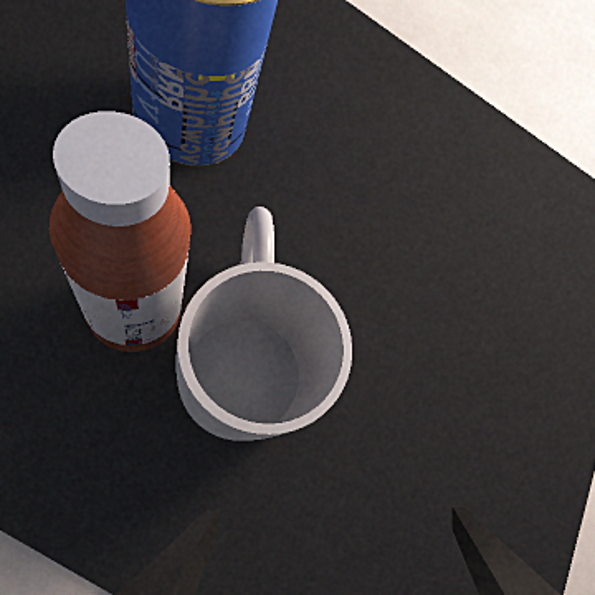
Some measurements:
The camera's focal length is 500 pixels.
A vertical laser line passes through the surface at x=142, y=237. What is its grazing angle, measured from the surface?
20°.
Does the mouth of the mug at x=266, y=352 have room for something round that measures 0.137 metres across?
No.
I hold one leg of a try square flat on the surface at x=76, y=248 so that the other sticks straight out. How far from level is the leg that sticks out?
20°.
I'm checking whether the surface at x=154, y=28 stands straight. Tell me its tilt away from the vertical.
0°.
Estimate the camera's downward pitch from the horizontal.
66°.
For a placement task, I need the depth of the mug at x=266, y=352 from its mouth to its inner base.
0.068 metres.
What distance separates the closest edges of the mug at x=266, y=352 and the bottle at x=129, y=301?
0.007 metres.
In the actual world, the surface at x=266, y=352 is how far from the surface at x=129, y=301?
0.102 metres.
